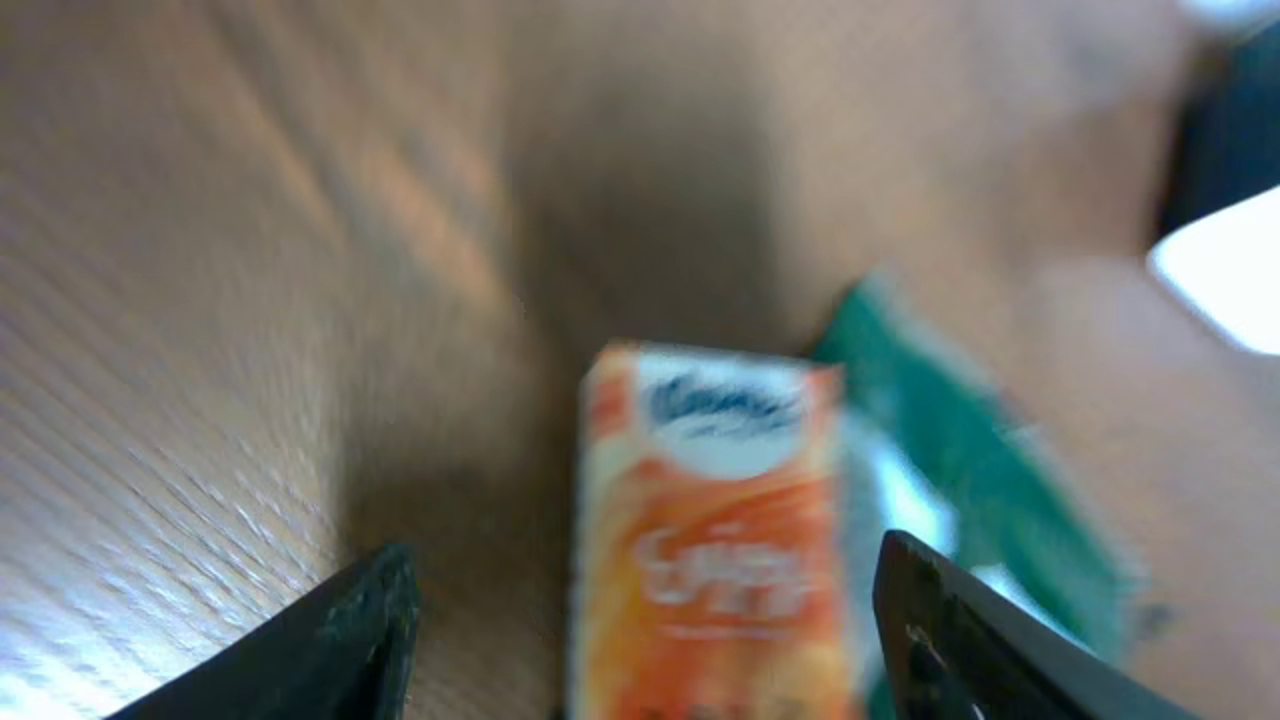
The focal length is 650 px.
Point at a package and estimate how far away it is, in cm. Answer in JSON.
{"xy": [713, 639], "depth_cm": 11.2}
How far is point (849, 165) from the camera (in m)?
0.193
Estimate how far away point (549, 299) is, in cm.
14.7
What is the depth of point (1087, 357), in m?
0.224
